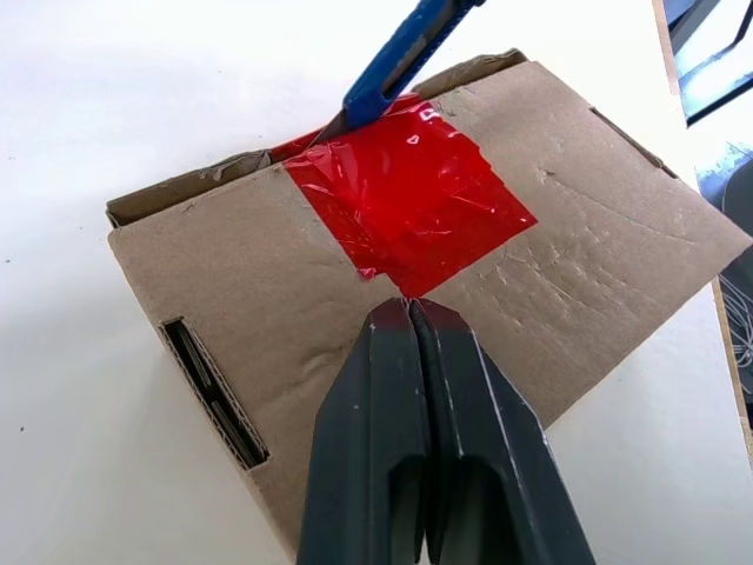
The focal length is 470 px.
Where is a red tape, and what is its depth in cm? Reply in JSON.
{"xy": [404, 188], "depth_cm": 12.6}
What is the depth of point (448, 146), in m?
0.137
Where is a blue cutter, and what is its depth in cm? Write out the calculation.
Position in the image: (435, 18)
Endpoints: (378, 54), (408, 82)
Size in pixels = sqrt((408 - 378)^2 + (82 - 54)^2) = 41 px
True size ≈ 1.1 cm
Depth = focal length * true size / size in pixels = 470 * 1.1 / 41 = 12.6 cm
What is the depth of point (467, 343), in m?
0.080
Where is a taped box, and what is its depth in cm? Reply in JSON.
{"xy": [254, 287], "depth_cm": 10.4}
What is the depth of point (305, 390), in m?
0.094
